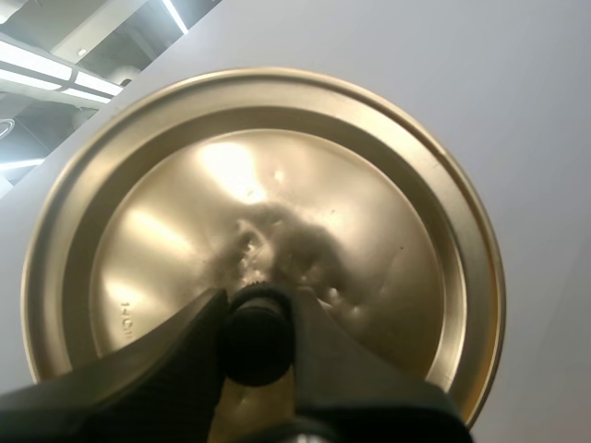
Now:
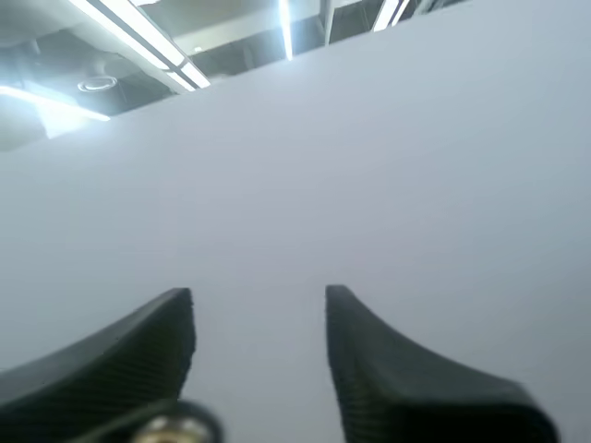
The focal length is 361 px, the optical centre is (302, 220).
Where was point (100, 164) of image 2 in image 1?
[26, 243]
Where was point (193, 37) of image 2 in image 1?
[72, 41]
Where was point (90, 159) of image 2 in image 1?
[13, 241]
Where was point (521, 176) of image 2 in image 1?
[442, 82]
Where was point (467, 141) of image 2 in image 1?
[379, 68]
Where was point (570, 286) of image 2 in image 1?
[521, 168]
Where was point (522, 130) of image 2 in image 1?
[427, 35]
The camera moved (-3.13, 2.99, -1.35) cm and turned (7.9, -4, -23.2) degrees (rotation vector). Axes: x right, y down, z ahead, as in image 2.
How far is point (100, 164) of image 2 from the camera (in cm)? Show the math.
Same point in image 1: (26, 243)
Lens distortion: small
Corrected for the turn = (26, 243) rotated by (-7.9, 4, 23.2) degrees = (67, 189)
Parallax in x = 67 - 100 = -33 px
Pixels from centre = 67 - 302 = -235 px
Depth = (focal length · move right - pixels from centre · move ahead) / parallax = (361 · (-3.13) - (-235) · (-1.35)) / (-33) = (-1129.93 - 317.25) / (-33) = -1447.18 / (-33) = 43.9 cm
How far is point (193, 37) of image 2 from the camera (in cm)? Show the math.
Same point in image 1: (72, 41)
Lens distortion: small
Corrected for the turn = (72, 41) rotated by (-7.9, 4, 23.2) degrees = (189, 41)
Parallax in x = 189 - 193 = -4 px, too small to triangulate
Depth by eye ≈ 274.2 cm
